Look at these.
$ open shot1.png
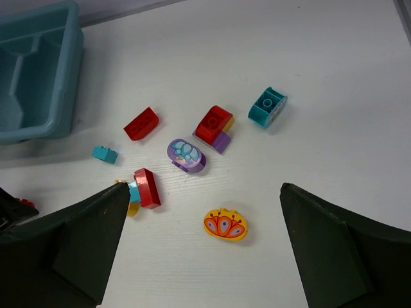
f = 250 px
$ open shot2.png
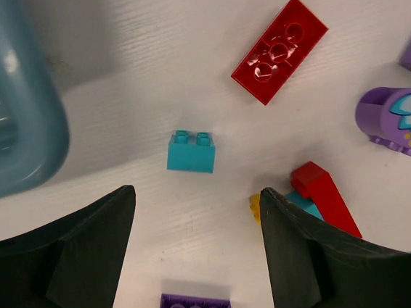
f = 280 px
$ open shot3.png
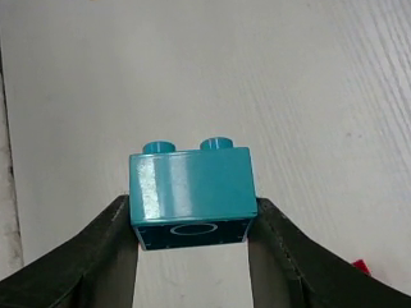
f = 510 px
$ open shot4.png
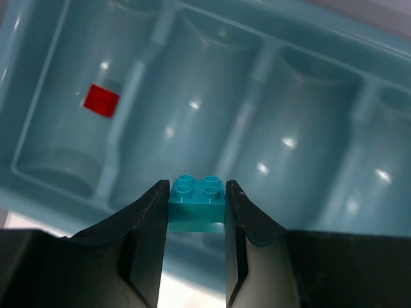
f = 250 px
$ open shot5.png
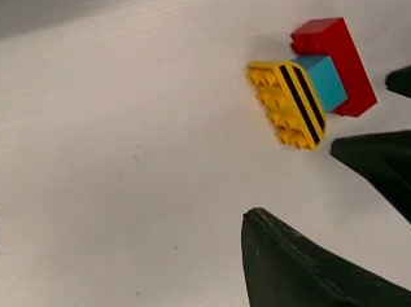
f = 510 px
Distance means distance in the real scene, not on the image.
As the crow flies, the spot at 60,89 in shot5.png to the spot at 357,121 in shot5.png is 21.8 cm.
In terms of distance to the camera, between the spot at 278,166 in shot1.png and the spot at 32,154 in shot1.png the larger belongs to the spot at 32,154 in shot1.png.
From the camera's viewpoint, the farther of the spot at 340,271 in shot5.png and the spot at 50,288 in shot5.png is the spot at 50,288 in shot5.png.
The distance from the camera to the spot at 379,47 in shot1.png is 41.2 cm.
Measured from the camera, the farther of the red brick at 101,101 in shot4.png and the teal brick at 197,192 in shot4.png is the red brick.
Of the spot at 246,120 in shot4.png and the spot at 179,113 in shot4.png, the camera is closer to the spot at 246,120 in shot4.png.
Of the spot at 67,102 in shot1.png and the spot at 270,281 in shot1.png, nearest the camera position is the spot at 270,281 in shot1.png.
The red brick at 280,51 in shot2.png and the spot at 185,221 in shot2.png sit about 14.8 cm from each other.
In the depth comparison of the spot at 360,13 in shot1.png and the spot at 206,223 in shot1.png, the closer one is the spot at 206,223 in shot1.png.
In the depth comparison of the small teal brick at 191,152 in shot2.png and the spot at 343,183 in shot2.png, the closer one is the small teal brick at 191,152 in shot2.png.
